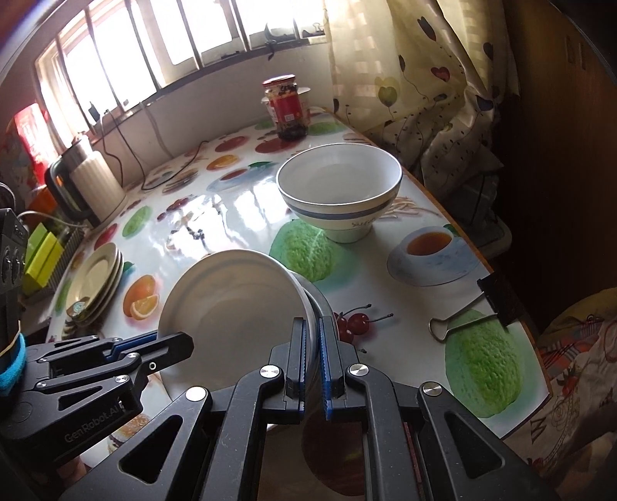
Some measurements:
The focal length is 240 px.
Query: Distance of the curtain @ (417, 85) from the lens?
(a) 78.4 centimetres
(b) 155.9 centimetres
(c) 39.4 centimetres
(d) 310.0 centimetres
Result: c
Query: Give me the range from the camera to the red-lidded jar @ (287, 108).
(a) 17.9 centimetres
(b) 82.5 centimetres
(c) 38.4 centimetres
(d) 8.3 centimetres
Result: c
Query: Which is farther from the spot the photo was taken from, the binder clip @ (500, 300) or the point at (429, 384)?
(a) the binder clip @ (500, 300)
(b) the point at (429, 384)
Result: a
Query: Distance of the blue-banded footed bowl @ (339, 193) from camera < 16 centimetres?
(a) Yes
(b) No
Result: b
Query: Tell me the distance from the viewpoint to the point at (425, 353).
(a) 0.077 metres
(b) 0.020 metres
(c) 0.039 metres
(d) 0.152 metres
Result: d
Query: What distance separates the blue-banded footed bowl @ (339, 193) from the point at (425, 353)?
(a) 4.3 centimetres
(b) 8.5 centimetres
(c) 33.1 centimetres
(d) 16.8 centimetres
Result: d
